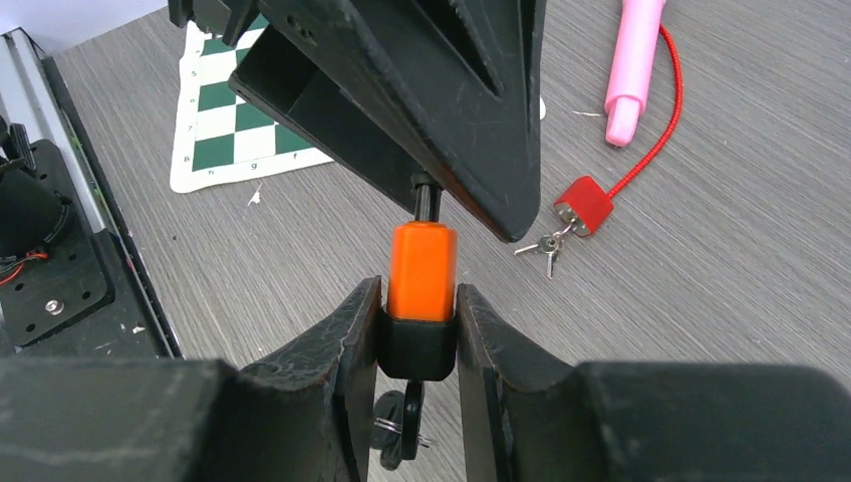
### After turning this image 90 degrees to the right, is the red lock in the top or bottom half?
Bottom.

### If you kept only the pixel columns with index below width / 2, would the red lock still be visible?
No.

